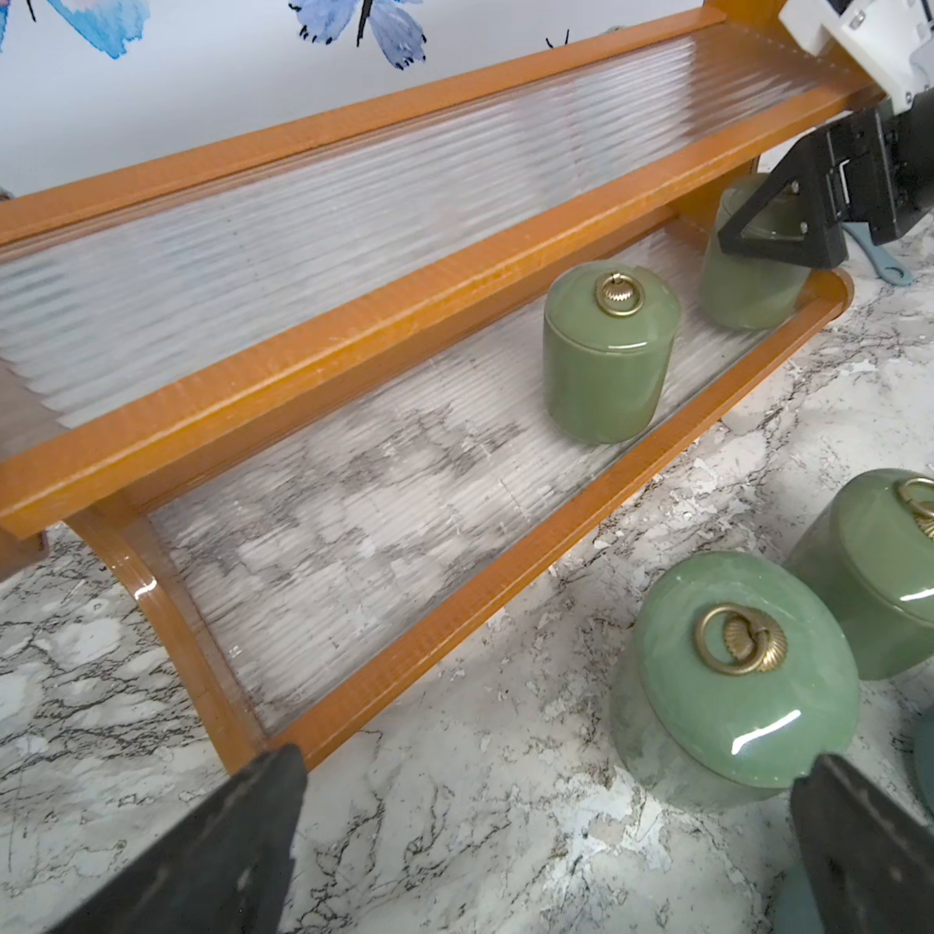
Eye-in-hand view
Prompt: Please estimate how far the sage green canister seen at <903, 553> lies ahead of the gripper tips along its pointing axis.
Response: 12.1 centimeters from the fingertips.

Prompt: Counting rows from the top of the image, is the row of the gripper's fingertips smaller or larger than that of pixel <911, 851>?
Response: The row number is smaller for the gripper's fingertips.

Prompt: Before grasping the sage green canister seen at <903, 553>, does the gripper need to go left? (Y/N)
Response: N

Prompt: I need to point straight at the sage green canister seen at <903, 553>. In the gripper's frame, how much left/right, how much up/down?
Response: The gripper should go 15.1 centimeters to the right and 3.9 centimeters down.

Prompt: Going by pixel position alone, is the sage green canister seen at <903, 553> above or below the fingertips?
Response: The sage green canister seen at <903, 553> appears above the fingertips in the picture.

